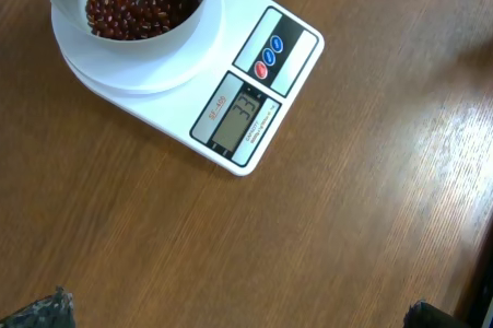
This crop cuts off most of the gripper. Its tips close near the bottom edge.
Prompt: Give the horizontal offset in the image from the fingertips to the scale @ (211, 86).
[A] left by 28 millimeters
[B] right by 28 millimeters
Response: [A] left by 28 millimeters

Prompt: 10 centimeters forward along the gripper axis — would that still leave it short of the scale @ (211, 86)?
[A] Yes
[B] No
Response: [A] Yes

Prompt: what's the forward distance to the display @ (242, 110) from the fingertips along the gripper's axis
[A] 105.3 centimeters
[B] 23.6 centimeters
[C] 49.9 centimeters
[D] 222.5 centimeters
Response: [B] 23.6 centimeters

